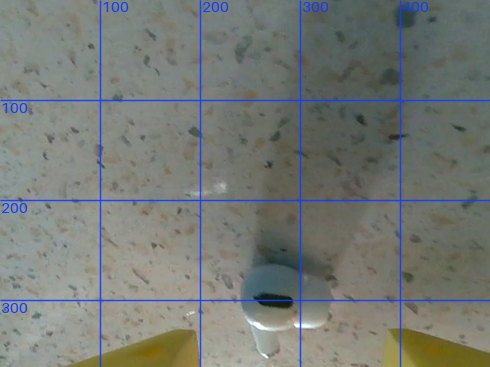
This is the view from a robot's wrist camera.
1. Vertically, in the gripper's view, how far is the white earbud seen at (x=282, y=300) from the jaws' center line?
up by 8 mm
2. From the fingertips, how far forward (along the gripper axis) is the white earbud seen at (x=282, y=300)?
7 mm
